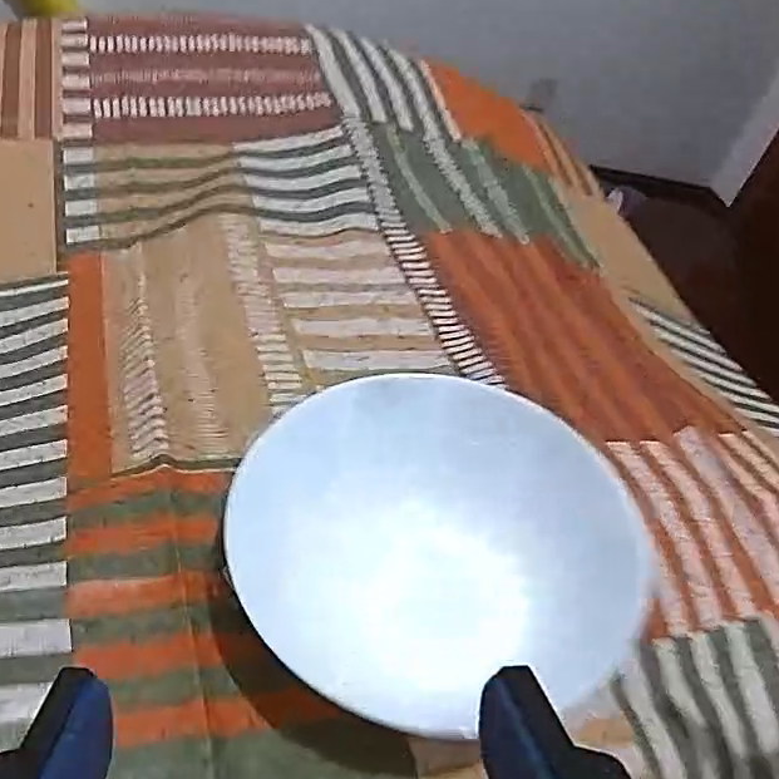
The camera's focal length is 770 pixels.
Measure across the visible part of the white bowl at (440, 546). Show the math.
True size ≈ 14.5 cm
Edge pixels: (230, 486), (643, 624)
Size in pixels = √((643 − 230)² + (624 − 486)²) = 435 px
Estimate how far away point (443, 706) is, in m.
0.240
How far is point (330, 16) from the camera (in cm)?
127.0
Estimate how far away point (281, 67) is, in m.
0.534
